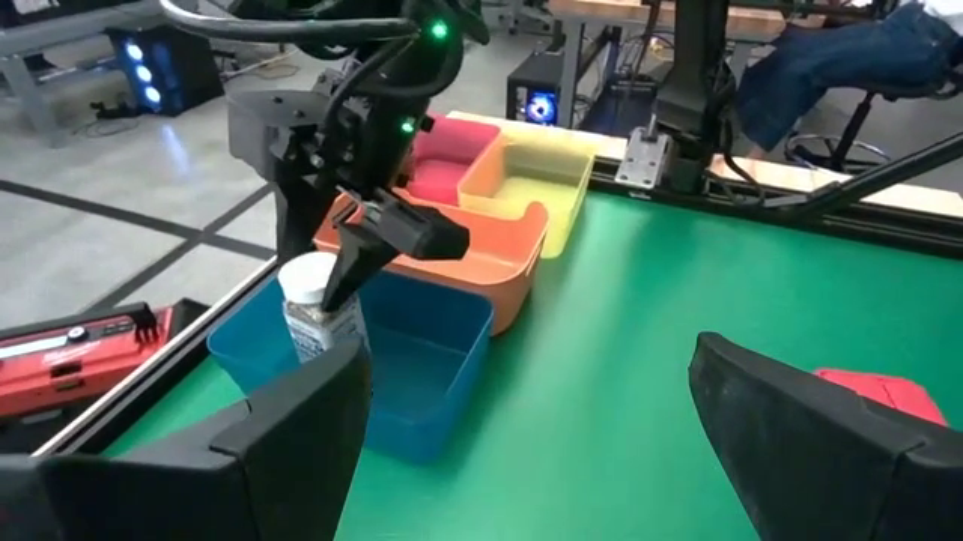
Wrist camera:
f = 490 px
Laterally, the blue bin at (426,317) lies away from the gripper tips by 63 millimeters left.
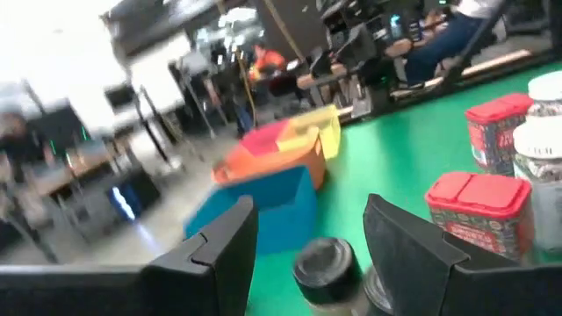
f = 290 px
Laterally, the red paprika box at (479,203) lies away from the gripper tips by 142 millimeters right.
